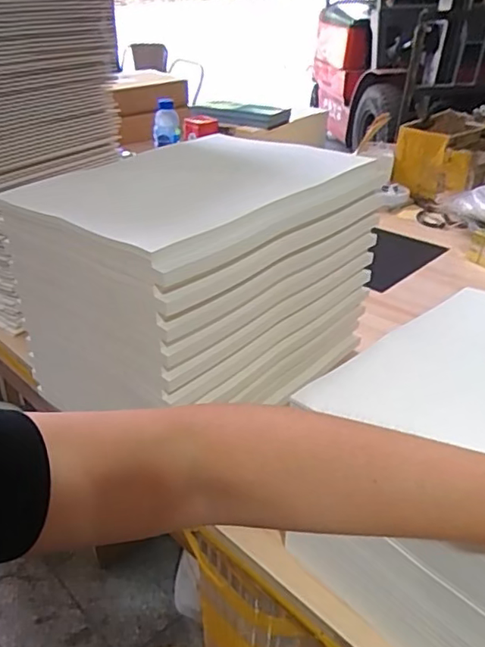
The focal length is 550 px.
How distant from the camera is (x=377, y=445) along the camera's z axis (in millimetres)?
317

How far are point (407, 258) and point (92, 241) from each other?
2.782 ft

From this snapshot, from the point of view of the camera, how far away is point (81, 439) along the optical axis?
309 mm

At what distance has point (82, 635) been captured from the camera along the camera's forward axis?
122.6 cm

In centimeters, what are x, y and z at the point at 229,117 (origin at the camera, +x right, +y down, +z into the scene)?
(-4.0, -56.9, 155.4)

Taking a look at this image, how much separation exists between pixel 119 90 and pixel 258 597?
1618mm

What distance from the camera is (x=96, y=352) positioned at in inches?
22.51

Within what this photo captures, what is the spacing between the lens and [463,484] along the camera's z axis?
0.982ft

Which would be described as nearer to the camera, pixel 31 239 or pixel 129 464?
pixel 129 464

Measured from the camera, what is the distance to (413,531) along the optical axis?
1.016 feet

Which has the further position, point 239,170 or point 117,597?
point 117,597

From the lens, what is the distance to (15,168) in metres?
0.731

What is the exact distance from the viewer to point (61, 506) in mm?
286

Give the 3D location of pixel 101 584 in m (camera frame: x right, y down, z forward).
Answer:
(-0.357, 0.660, 1.328)

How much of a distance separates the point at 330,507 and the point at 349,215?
1.372ft

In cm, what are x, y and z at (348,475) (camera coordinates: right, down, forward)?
(6.0, 8.6, 31.3)

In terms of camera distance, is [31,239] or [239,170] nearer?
[31,239]

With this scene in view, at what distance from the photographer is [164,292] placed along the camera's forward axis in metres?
0.461

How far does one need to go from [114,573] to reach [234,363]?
1.031 m

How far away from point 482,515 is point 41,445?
0.238m

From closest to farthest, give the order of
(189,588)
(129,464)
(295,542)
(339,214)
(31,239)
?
(129,464)
(295,542)
(31,239)
(339,214)
(189,588)

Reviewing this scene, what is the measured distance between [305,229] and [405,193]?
0.817 meters

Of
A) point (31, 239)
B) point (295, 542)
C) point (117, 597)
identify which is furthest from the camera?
point (117, 597)
